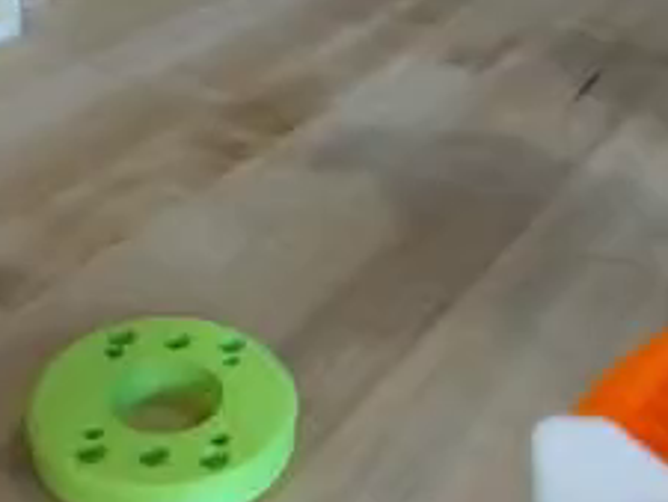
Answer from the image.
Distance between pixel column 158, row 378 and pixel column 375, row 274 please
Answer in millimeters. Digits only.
120
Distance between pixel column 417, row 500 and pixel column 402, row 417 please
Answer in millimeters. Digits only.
41
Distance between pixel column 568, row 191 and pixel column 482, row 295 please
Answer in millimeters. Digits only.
109
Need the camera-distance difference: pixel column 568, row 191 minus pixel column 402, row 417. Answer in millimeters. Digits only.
147
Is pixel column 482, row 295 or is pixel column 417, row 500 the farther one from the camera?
pixel column 482, row 295
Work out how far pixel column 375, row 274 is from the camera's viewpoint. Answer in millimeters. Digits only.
478
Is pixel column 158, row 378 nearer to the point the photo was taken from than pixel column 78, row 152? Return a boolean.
true
